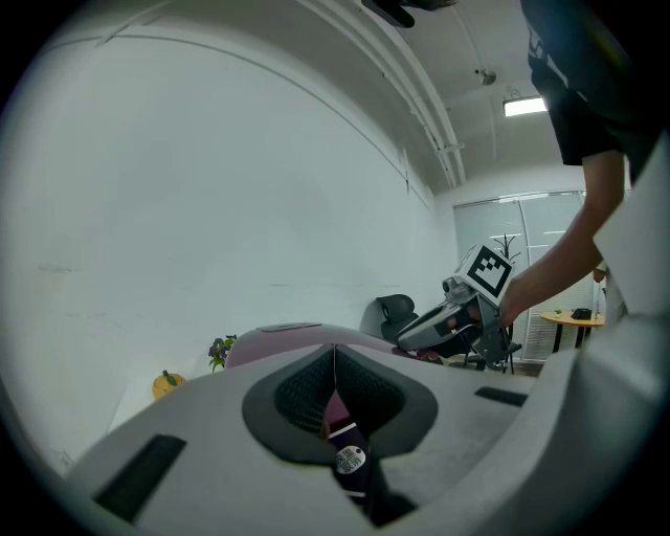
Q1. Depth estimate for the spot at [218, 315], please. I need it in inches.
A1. 15.8

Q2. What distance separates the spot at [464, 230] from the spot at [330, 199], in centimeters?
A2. 257.5

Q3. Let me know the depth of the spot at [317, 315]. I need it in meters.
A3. 0.655

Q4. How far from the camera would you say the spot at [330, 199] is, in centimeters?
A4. 73.1

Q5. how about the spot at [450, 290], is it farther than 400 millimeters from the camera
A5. No.

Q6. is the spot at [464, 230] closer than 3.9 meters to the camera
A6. Yes.

